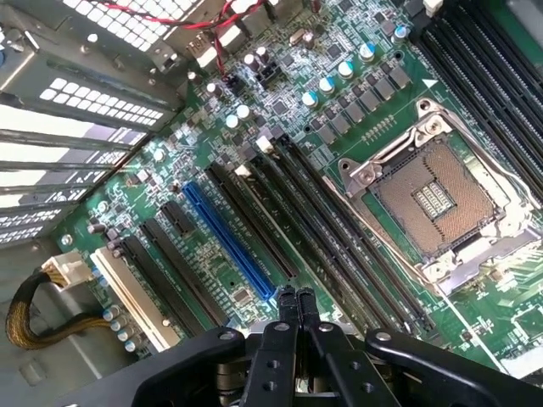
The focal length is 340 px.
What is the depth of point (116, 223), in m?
0.24
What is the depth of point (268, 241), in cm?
21.0
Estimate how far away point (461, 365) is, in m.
0.09
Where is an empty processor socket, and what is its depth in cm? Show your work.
Position in the image: (433, 199)
Opposite edges: (405, 161), (464, 238)
Apparent size = √((464 − 405)² + (238 − 161)²) = 97 px
True size ≈ 5.7 cm
Depth = focal length × true size / apparent size = 340 × 5.7 / 97 = 20.0 cm
